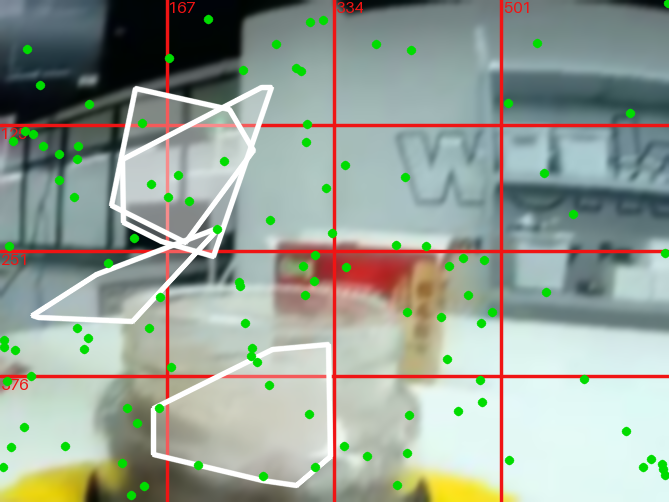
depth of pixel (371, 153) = 290 centimetres
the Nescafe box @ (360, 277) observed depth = 58 centimetres
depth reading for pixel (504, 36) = 254 centimetres
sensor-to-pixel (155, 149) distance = 409 centimetres
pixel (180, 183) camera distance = 396 centimetres
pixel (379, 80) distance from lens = 285 centimetres
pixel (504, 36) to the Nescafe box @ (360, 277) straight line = 268 centimetres
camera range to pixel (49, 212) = 463 centimetres
